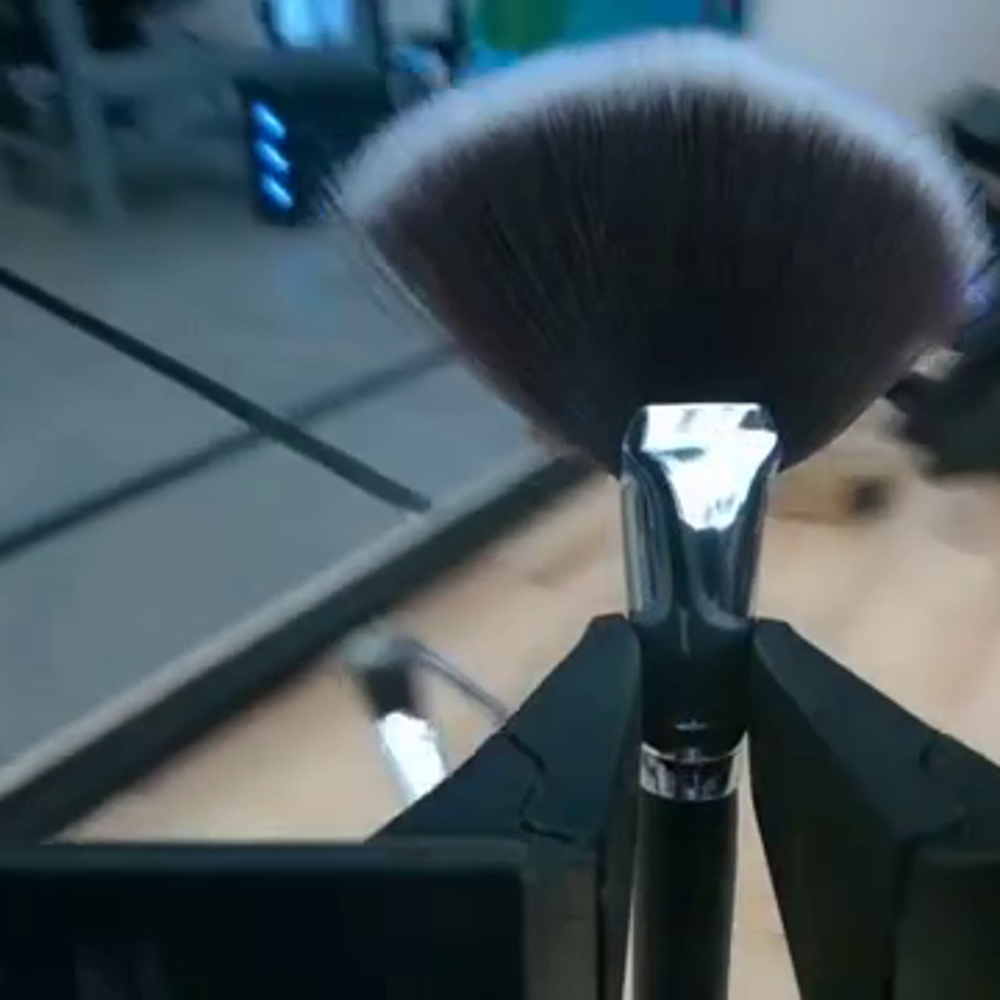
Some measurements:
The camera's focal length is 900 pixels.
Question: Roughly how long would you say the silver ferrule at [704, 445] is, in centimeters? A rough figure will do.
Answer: Approximately 4 centimeters.

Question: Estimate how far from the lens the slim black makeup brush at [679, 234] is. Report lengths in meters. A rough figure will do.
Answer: Approximately 0.10 meters.

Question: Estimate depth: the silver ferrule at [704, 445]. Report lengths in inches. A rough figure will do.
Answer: Approximately 4 inches.

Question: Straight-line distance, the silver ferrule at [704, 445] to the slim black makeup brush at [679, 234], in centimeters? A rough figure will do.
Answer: Approximately 2 centimeters.

